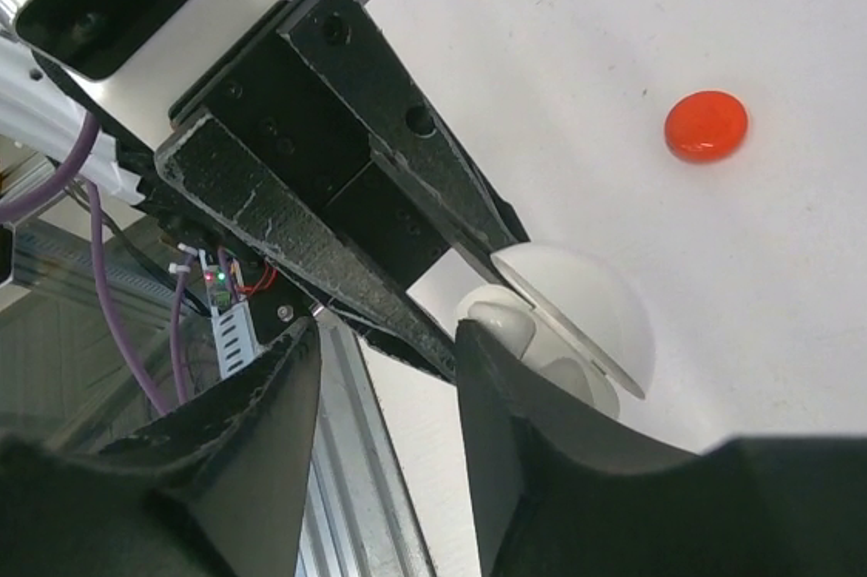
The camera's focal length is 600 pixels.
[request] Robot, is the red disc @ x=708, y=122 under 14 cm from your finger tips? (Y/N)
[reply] N
